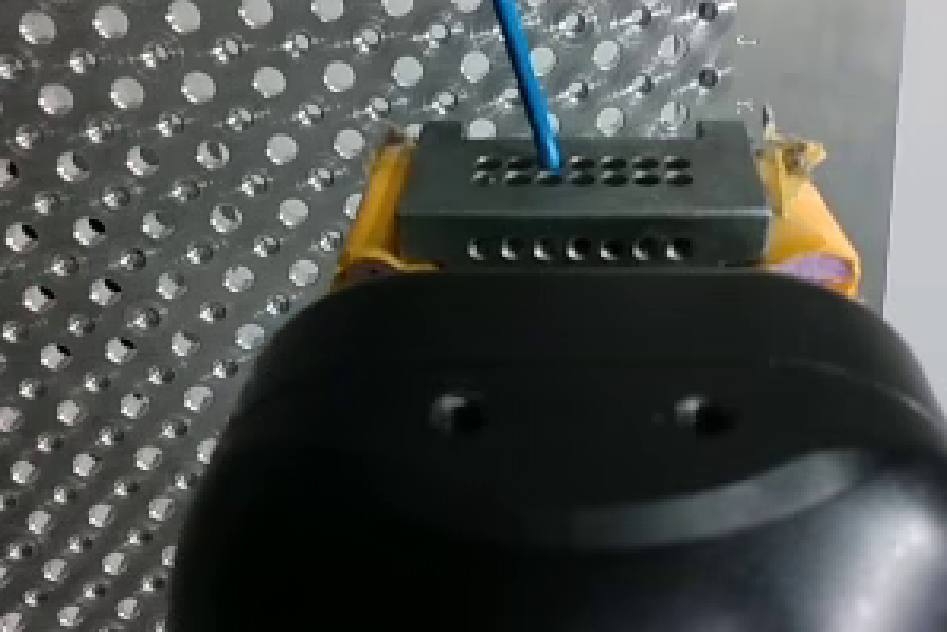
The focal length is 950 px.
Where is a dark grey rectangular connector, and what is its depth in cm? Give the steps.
Location: (653, 201)
Endpoints: (405, 193), (764, 193)
Apparent size = 764 - 405 = 359 px
Actual size ≈ 4.2 cm
Distance from the camera = focal length * actual size / apparent size = 950 * 4.2 / 359 = 11.1 cm
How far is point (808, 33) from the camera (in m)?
0.293
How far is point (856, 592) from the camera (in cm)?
6.7
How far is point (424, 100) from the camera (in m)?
0.287
